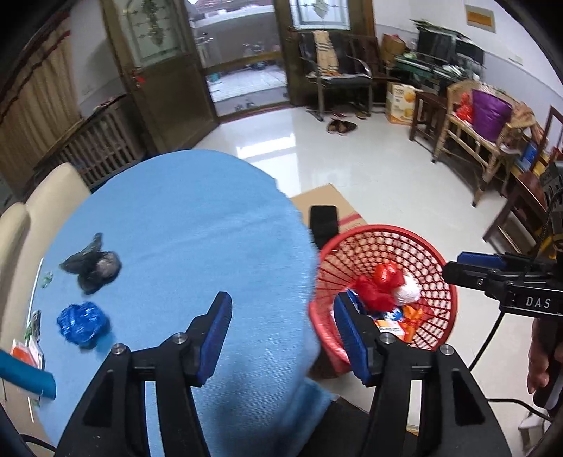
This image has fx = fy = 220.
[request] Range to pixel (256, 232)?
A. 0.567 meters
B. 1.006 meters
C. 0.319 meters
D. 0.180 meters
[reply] C. 0.319 meters
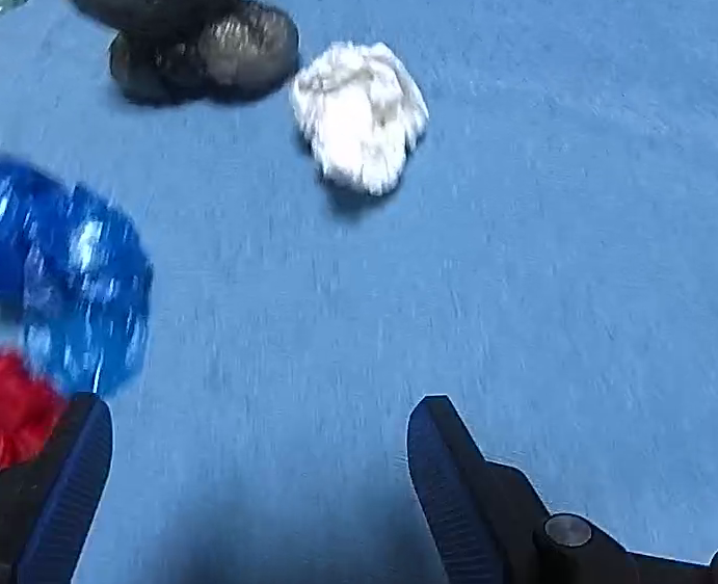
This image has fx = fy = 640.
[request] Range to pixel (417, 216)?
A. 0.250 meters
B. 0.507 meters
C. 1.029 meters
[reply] A. 0.250 meters
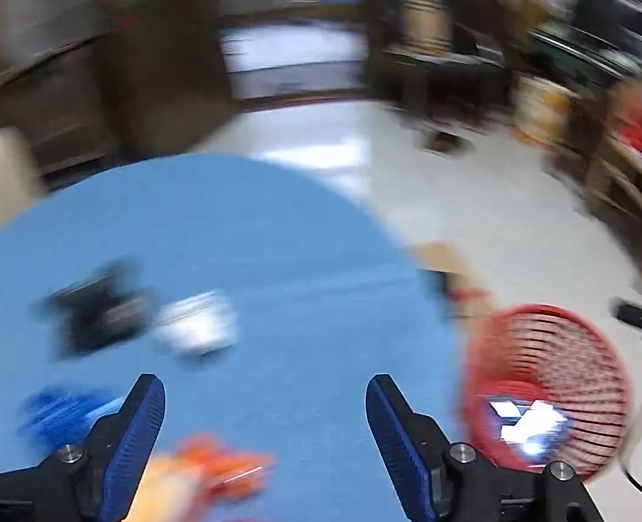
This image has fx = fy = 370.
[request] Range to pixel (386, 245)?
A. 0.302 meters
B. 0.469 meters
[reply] B. 0.469 meters
